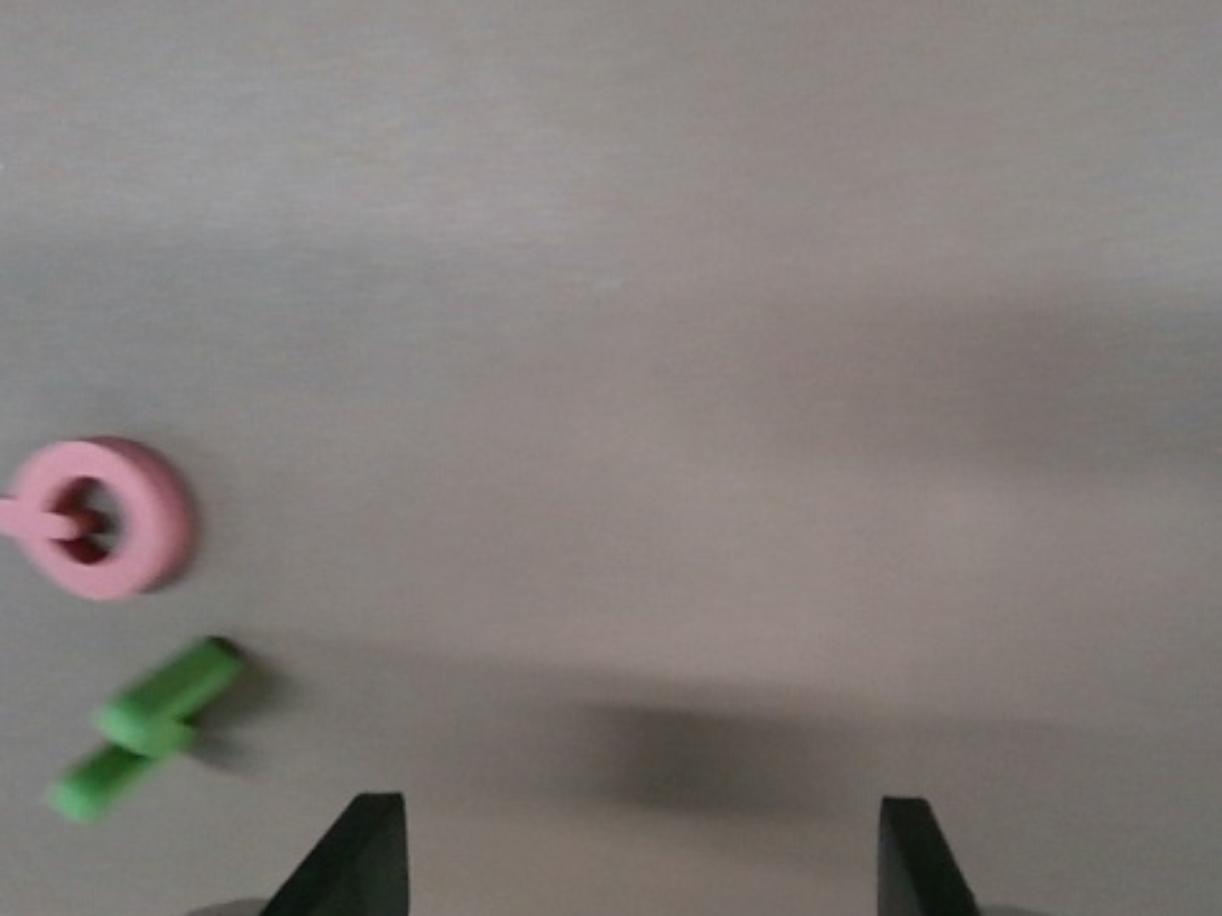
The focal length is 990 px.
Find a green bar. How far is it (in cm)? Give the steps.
Position in the image: (146, 718)
Edges: (117, 744), (244, 659)
Span in pixels = √((244 − 117)² + (744 − 659)²) = 153 px
Physical span ≈ 2.8 cm
Distance = focal length × physical span ÷ span in pixels = 990 × 2.8 ÷ 153 = 18.1 cm
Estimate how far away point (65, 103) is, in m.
0.185
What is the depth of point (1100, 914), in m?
0.193
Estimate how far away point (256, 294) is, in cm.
18.8
